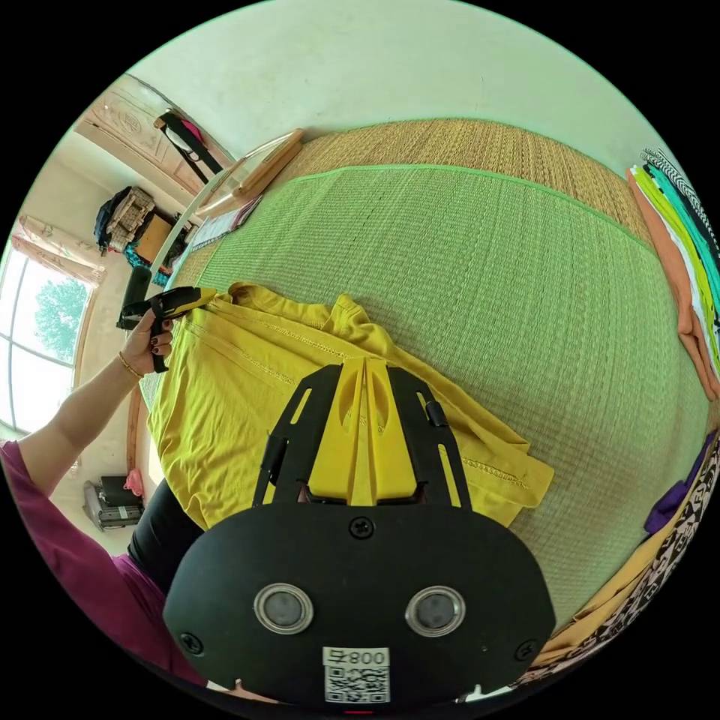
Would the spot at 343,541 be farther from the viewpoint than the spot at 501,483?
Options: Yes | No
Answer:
No
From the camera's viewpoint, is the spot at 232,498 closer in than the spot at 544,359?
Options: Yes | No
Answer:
No
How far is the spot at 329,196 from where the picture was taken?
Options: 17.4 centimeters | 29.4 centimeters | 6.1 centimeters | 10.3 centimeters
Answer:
29.4 centimeters
